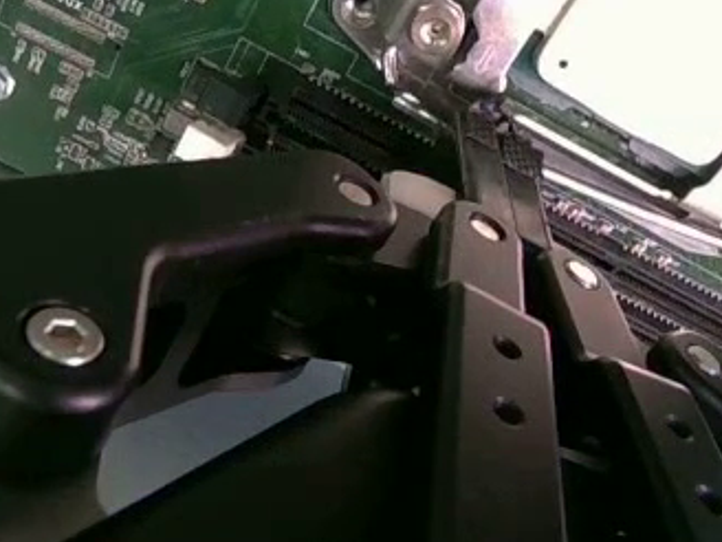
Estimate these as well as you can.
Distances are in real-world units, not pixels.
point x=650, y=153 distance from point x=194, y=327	4 inches.
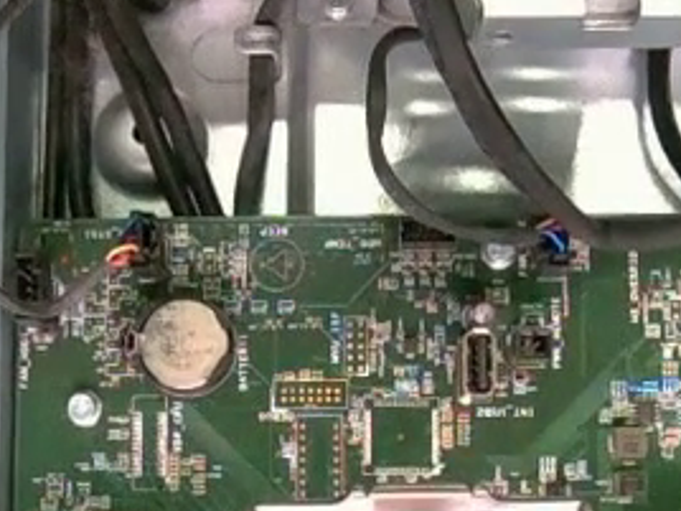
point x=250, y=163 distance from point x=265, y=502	3 inches.
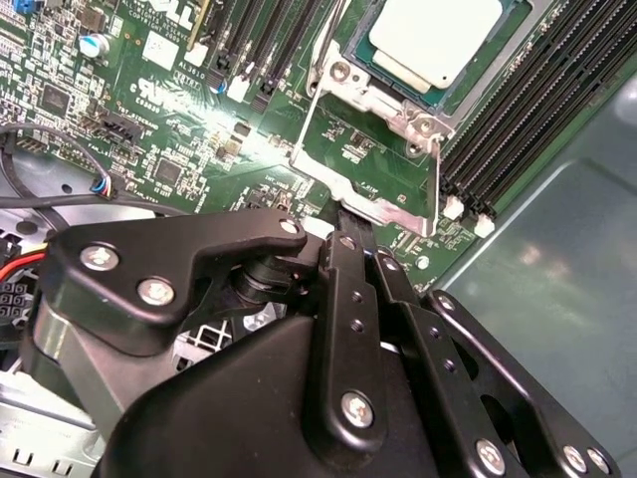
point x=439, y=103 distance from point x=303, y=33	3 inches.
